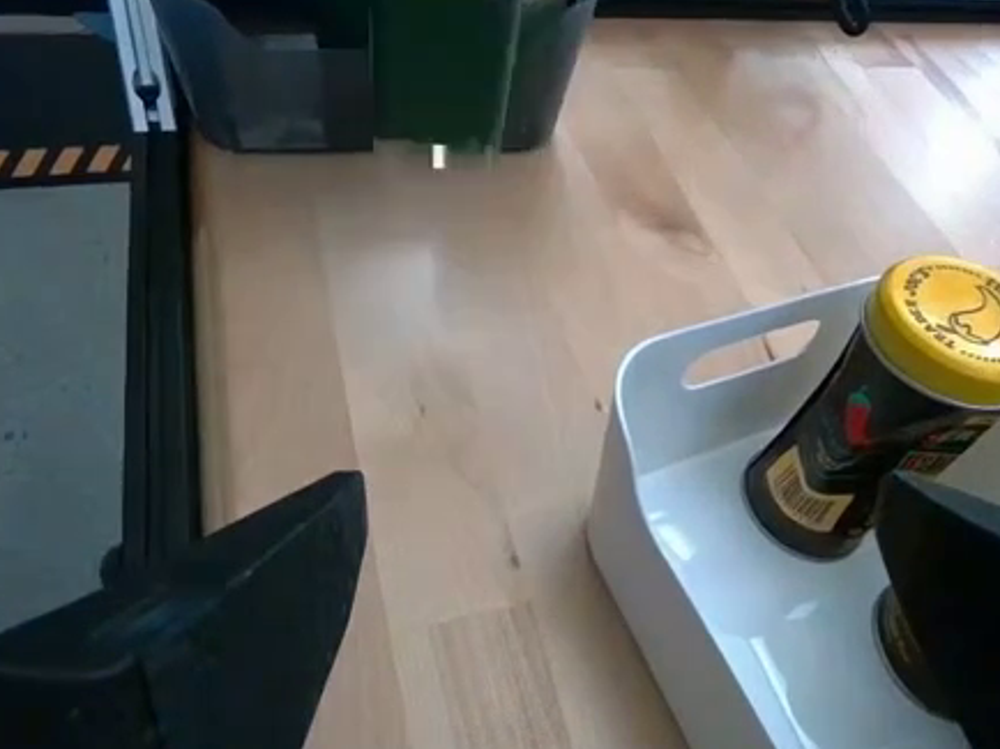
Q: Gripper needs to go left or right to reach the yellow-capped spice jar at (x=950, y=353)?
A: Going by the photo, right.
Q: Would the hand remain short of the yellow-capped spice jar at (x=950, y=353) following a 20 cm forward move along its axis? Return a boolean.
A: False
